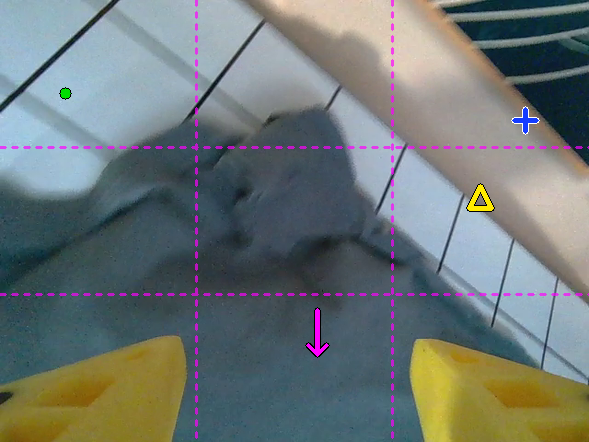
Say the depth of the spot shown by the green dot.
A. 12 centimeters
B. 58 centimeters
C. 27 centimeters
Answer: C.
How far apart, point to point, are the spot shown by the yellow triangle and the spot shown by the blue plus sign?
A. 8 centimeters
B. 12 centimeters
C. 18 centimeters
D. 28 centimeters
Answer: B.
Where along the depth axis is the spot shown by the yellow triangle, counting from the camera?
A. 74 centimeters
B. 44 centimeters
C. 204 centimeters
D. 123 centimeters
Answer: B.
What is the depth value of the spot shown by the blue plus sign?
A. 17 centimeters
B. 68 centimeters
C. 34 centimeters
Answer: C.
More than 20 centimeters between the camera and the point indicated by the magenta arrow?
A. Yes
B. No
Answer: A.
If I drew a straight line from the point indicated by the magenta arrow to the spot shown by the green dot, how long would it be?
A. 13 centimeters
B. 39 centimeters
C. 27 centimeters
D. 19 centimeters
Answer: C.
